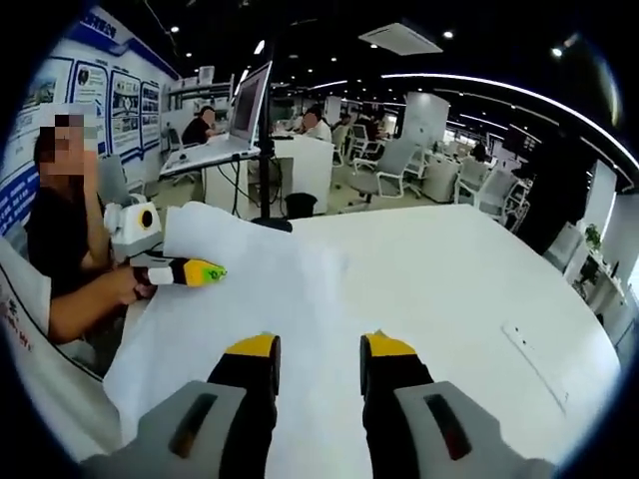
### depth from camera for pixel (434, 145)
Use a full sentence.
Along the camera's viewing axis, pixel (434, 145) is 3.11 m out.

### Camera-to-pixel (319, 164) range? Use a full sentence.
The picture puts pixel (319, 164) at a depth of 1.90 m.

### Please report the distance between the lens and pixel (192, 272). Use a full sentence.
The camera sees pixel (192, 272) at a depth of 0.21 m.

